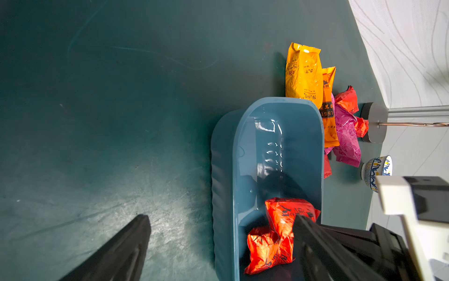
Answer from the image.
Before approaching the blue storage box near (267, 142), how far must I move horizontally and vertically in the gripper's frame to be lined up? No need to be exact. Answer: right: 7 centimetres / down: 3 centimetres
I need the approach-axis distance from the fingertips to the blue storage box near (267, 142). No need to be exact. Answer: 15 centimetres
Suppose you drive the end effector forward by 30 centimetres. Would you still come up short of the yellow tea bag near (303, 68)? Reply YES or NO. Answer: NO
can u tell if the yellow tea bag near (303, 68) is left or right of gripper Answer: right
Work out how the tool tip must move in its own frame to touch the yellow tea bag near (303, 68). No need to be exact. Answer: right: 12 centimetres / up: 7 centimetres / forward: 19 centimetres
